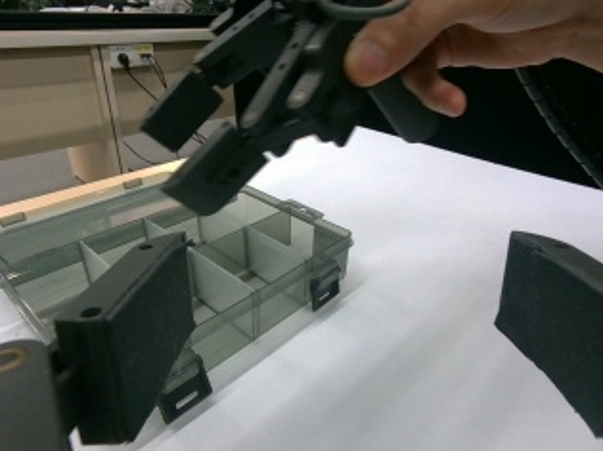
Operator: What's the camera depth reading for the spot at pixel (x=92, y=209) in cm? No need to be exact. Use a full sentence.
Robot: The camera is separated from the spot at pixel (x=92, y=209) by 41 centimeters.
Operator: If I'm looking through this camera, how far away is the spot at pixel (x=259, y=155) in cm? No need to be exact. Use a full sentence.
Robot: The spot at pixel (x=259, y=155) appears at a camera distance of 17 centimeters.
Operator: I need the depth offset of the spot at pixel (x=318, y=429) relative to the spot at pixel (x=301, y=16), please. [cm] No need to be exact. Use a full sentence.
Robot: Taking the spot at pixel (x=301, y=16) as the reference, the spot at pixel (x=318, y=429) is farther away by 4 centimeters.
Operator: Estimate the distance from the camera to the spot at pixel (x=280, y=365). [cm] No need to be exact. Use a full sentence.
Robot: The camera is separated from the spot at pixel (x=280, y=365) by 25 centimeters.
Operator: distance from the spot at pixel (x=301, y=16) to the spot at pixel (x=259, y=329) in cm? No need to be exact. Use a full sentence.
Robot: A string stretched from the spot at pixel (x=301, y=16) to the spot at pixel (x=259, y=329) would measure 18 centimeters.
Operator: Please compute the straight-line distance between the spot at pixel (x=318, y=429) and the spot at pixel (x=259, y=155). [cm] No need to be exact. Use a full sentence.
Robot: A straight line from the spot at pixel (x=318, y=429) to the spot at pixel (x=259, y=155) would be 14 centimeters long.
